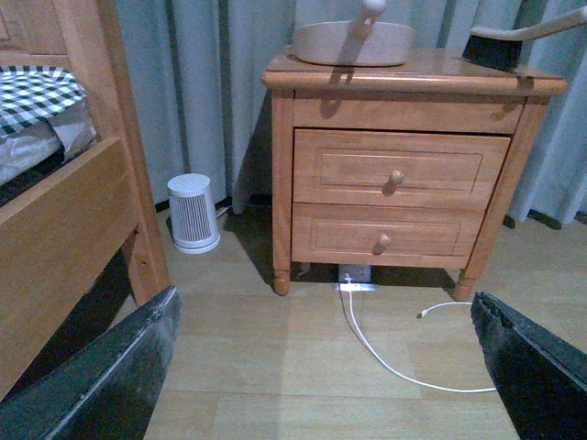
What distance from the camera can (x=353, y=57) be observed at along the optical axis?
62.0 cm

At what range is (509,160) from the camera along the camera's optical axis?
0.645 meters

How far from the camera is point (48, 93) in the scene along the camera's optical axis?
48.1 centimetres

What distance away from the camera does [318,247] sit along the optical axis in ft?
2.540

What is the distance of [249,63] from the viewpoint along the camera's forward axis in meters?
0.902

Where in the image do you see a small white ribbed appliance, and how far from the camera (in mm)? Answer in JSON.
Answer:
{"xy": [194, 213], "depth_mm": 967}

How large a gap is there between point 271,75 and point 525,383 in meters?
0.589

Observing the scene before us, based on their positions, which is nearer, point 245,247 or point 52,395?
point 52,395

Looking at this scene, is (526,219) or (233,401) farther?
(526,219)

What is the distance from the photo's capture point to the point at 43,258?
16.43 inches

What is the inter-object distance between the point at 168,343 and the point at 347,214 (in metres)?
0.652

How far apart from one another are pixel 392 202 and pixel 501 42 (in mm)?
343

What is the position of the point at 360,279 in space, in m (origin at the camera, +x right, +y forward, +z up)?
(0.164, 0.885, -0.131)

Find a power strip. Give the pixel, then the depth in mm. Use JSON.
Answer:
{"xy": [352, 273], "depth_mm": 903}

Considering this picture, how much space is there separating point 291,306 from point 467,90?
561 millimetres

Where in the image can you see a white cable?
(368, 346)

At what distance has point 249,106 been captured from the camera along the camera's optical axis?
3.143 feet

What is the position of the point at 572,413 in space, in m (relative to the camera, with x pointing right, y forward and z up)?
(0.054, 0.070, -0.036)

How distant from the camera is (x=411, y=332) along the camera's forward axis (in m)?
0.786

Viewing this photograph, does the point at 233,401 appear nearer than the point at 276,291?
Yes
